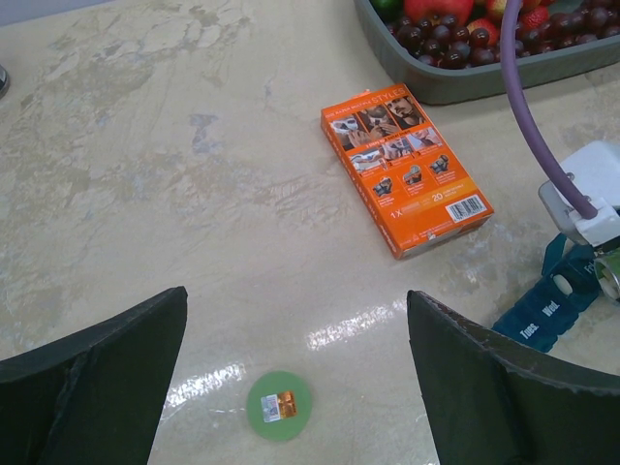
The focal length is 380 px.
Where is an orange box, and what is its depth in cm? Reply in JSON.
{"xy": [420, 196], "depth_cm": 35.1}
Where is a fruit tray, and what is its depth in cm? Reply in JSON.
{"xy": [436, 86], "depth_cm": 38.6}
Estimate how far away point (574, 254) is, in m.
0.330
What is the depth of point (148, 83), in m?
0.443
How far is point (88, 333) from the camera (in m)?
0.096
